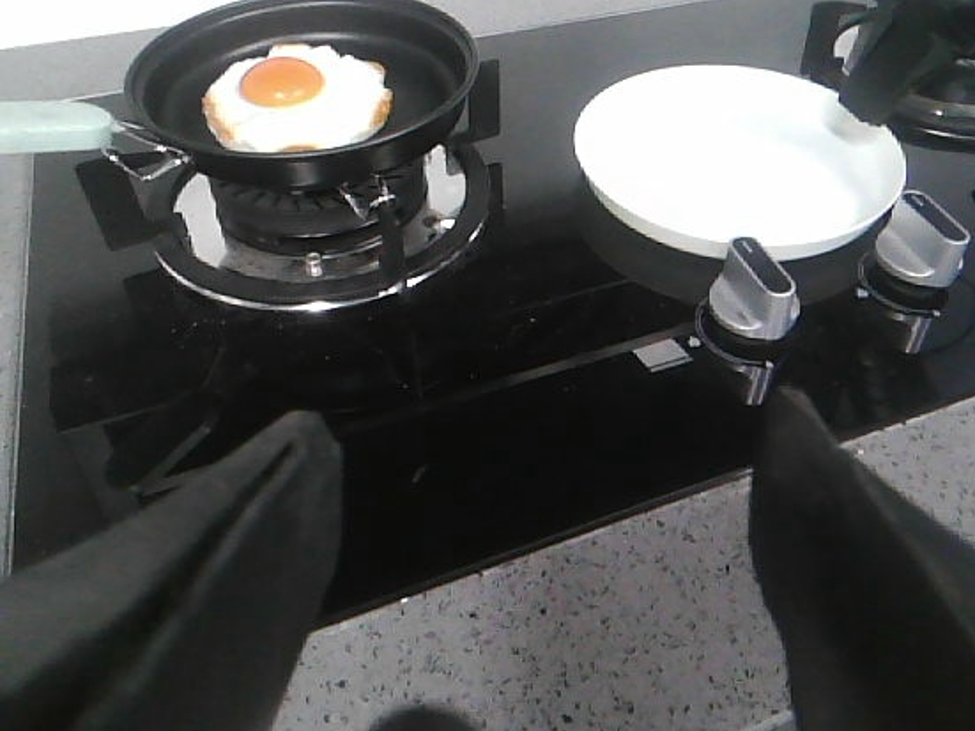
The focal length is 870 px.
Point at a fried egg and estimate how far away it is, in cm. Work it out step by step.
Position in the image: (305, 96)
Edges: (204, 98), (391, 98)
Size in pixels = 391 - 204 = 187 px
Real size ≈ 9.0 cm
Distance = focal length × real size / size in pixels = 870 × 9.0 / 187 = 41.9 cm
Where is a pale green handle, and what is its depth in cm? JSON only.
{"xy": [32, 126], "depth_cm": 33.3}
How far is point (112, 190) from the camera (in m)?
0.406
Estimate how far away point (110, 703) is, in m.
0.066
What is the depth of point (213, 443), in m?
0.356
